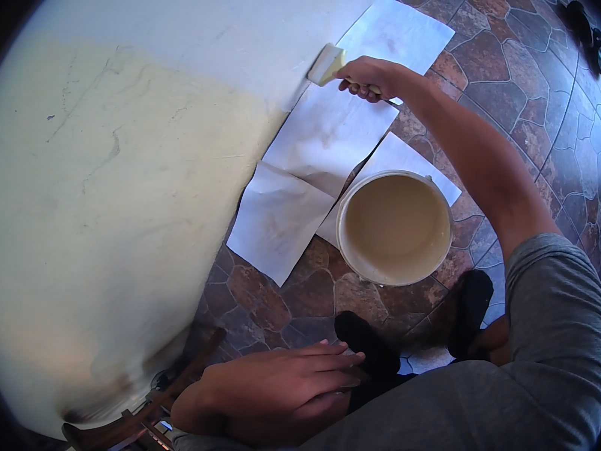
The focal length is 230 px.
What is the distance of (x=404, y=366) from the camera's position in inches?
22.75

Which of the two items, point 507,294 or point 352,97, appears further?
point 352,97

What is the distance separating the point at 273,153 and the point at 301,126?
0.307ft

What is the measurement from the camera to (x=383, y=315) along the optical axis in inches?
21.90

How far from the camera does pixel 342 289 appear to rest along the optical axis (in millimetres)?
578

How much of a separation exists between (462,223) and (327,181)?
0.329 m

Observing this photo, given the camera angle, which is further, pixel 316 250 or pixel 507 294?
pixel 316 250

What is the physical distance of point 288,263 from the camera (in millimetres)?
612

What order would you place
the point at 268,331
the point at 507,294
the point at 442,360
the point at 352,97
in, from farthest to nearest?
the point at 268,331 → the point at 442,360 → the point at 352,97 → the point at 507,294

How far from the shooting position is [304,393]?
17.1 cm

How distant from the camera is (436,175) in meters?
0.430

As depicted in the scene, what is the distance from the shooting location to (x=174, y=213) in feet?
1.292

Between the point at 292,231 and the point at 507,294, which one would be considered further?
the point at 292,231

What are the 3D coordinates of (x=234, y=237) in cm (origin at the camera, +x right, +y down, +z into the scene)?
(-19.3, 3.3, 65.5)

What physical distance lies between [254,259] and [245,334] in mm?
338

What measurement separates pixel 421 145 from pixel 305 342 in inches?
25.69

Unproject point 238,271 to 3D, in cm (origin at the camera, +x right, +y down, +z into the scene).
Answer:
(-19.7, 14.4, 69.5)

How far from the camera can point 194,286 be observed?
2.314ft

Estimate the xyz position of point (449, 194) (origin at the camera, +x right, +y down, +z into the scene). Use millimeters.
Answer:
(322, -68, 423)

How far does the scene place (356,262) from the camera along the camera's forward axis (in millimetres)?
373

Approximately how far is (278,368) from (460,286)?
0.506 m

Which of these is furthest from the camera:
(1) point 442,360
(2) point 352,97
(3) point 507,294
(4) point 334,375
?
(1) point 442,360

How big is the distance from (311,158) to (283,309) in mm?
445
